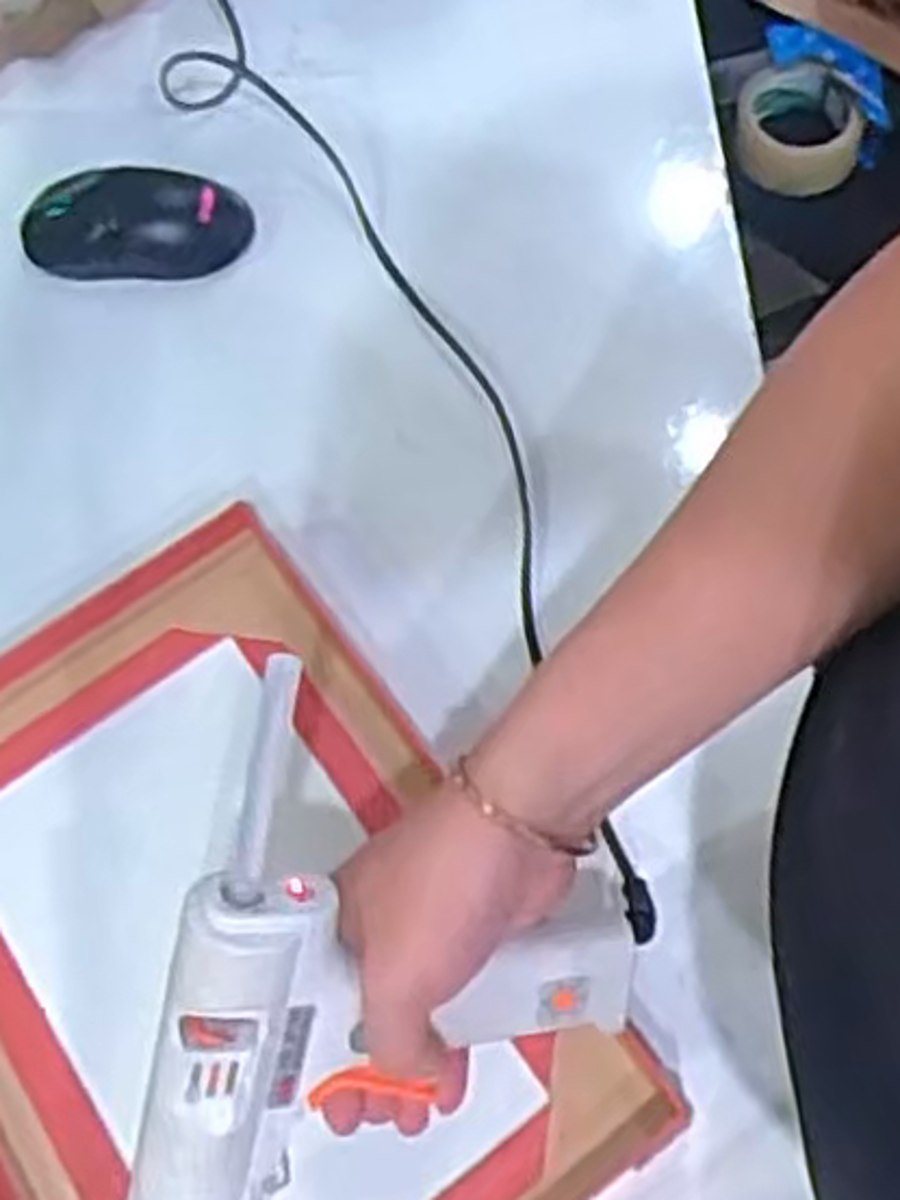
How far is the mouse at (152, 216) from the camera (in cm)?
76.1
